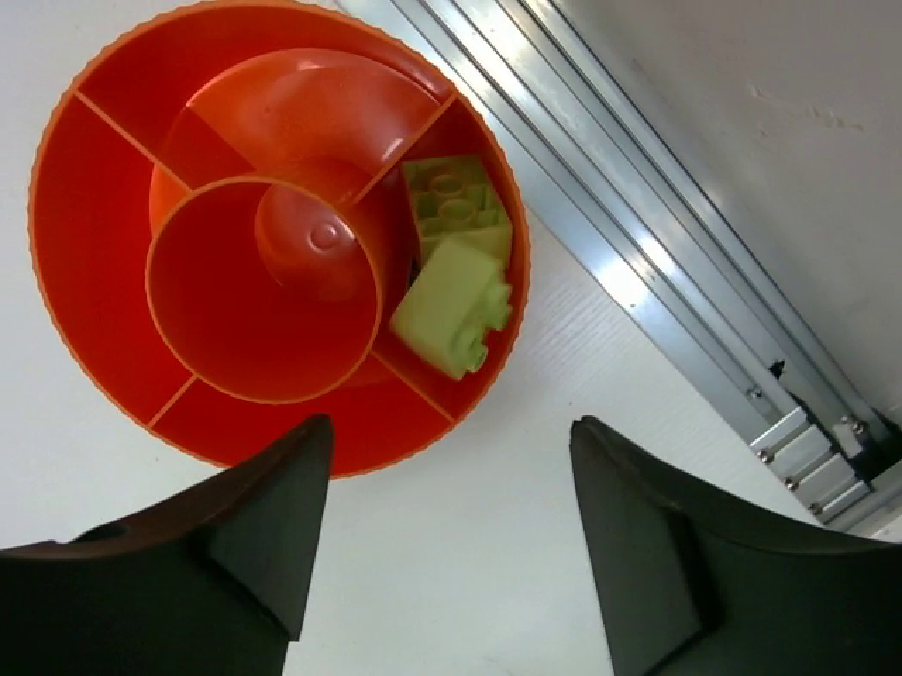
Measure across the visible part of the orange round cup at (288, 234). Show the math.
True size ~ 14.7 cm
Edges: (30, 210), (527, 258)
Apparent size = sqrt((527 - 30)**2 + (258 - 210)**2) = 499 px
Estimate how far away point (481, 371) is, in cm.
18.9
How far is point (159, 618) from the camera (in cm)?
6.1
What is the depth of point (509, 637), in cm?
35.6
